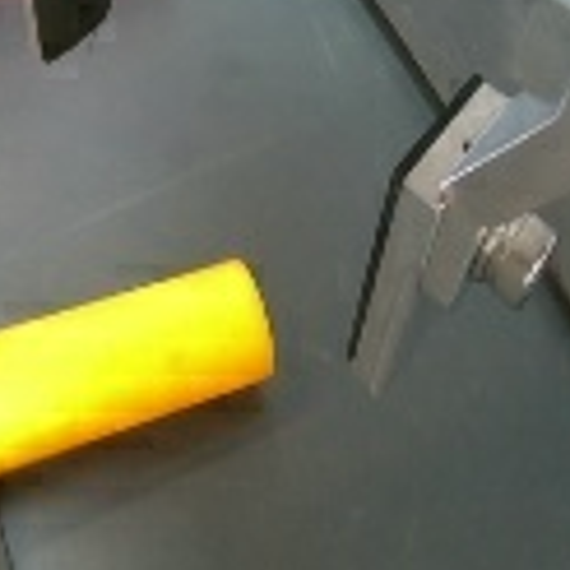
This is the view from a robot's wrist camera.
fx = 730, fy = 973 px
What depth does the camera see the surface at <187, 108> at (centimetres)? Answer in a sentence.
Looking through the camera, the surface at <187, 108> is about 30.2 cm away.
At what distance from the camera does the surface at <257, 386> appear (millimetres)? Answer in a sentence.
The surface at <257, 386> has a depth from the camera of 249 mm.
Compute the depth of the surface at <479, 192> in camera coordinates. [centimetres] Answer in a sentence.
The surface at <479, 192> sits 10.7 cm from the camera.
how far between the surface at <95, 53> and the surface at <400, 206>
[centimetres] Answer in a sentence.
The direct distance between the surface at <95, 53> and the surface at <400, 206> works out to 22.8 cm.
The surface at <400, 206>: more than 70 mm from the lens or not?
Yes.
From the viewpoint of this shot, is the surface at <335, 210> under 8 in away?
No.
